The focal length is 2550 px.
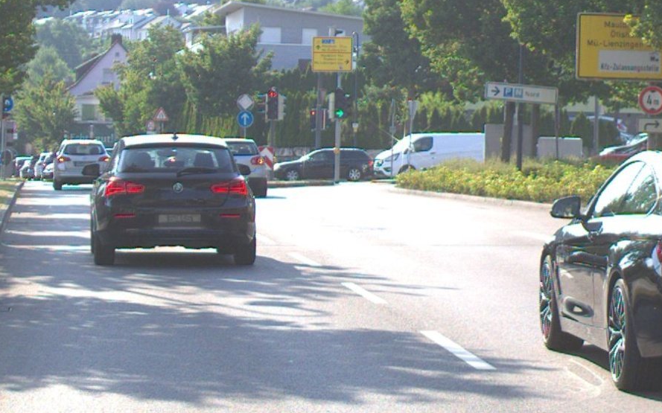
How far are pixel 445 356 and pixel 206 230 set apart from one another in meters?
10.3

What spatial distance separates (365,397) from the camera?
14.3 metres

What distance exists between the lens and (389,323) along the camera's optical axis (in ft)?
64.6

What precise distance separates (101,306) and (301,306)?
1.69 m

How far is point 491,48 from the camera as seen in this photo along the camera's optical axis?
215 feet

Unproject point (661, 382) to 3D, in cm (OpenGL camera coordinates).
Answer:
(181, -96, -1403)

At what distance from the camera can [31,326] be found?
63.7 feet

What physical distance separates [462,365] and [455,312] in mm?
4598

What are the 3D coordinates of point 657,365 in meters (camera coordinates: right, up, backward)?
(1.79, -0.86, -14.00)

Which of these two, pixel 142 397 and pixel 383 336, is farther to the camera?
pixel 383 336

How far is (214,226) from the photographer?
1053 inches

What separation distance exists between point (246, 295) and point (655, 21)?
3205 centimetres

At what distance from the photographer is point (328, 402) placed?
1418 cm

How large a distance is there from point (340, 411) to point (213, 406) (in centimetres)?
71

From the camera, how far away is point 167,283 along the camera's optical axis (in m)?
24.5

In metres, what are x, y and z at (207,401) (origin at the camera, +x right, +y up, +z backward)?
(-0.68, -1.07, -14.12)

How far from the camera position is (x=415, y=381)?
1528 cm

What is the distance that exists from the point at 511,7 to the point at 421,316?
46082 mm

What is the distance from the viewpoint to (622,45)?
2112 inches
